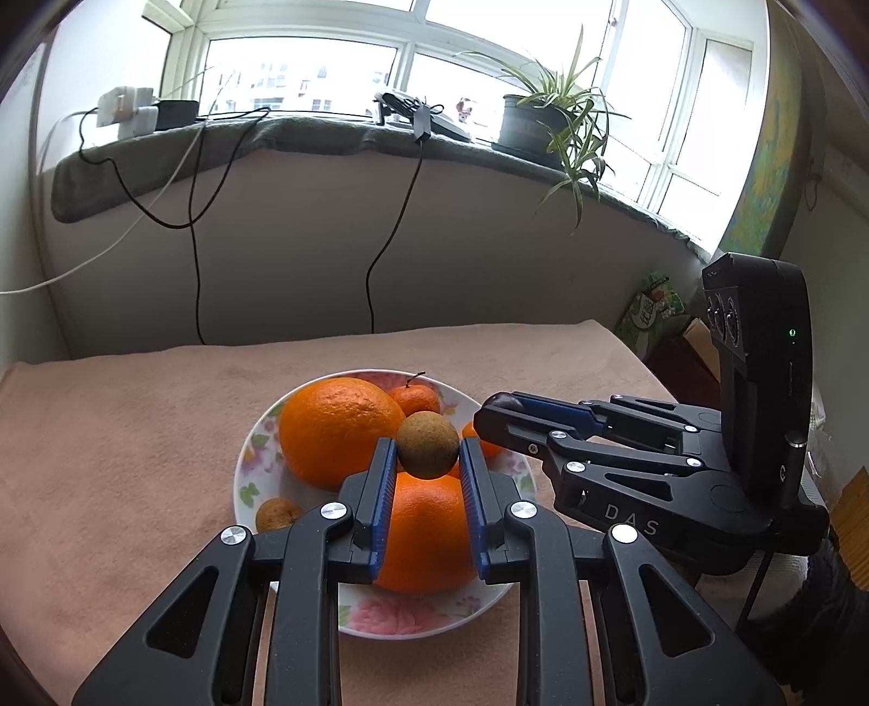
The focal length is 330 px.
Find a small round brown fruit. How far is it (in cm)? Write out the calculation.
Pixel: (427, 440)
Edge pixels: (427, 411), (427, 479)
Apparent span = 479 − 411 = 68 px
Physical span ≈ 2.6 cm
Distance = focal length × physical span ÷ apparent span = 330 × 2.6 ÷ 68 = 12.6 cm
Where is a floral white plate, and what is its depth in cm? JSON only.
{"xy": [369, 611], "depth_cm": 12.4}
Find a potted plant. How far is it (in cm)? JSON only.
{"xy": [568, 131], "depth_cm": 34.8}
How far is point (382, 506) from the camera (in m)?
0.082
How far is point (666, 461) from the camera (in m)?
0.099
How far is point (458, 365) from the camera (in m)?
0.320
